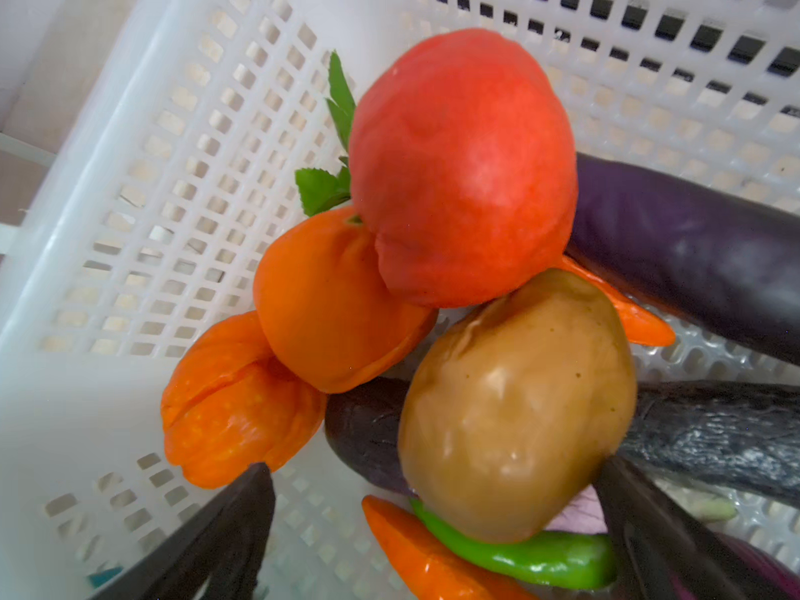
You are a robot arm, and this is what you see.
Query: In the camera view, which way is the red tomato at (464, 166) from the white basket at (125, 208): left or right?
Result: right
Query: The green pepper doesn't move. Which way, right or left, does the white basket at (125, 208) need to travel in the image to reach it?
Result: right
Query: In comparison to the red tomato at (464, 166), how is the green pepper placed relative to the camera: closer or farther?
Result: farther
Query: vertically in the picture, does the red tomato at (464, 166) go down or up to reach the green pepper?
Result: down
Query: Looking at the picture, is the white basket at (125, 208) down or up from the green pepper? Just say which.
Result: up
Query: If a person carried the red tomato at (464, 166) to the white basket at (125, 208), would they be moving it farther from the camera or closer to the camera?
Result: farther
